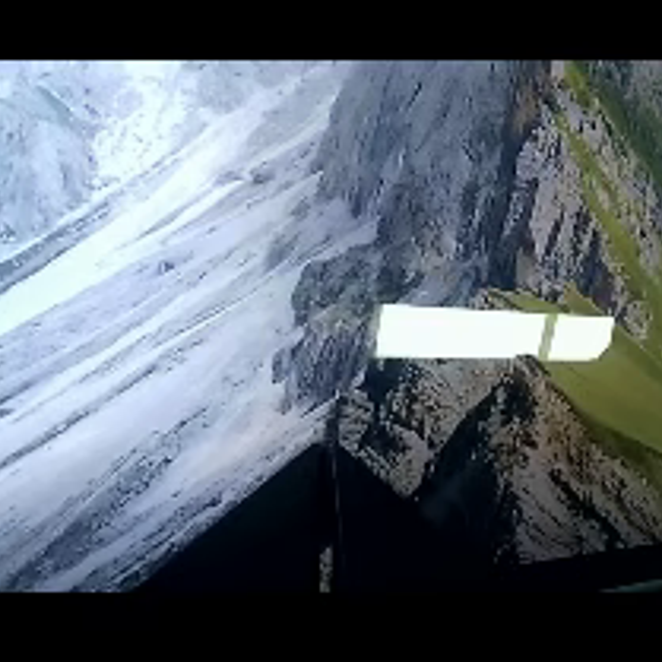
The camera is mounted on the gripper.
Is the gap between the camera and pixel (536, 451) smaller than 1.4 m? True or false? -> true
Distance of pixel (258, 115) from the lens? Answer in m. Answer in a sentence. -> I'd estimate 0.452 m.
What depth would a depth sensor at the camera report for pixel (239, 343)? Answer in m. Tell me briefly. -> Around 0.479 m.
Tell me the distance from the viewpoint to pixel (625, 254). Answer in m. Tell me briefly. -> Depth: 0.628 m.
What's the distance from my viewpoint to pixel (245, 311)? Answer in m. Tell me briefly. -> 0.476 m.
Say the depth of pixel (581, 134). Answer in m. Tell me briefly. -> 0.577 m, roughly.
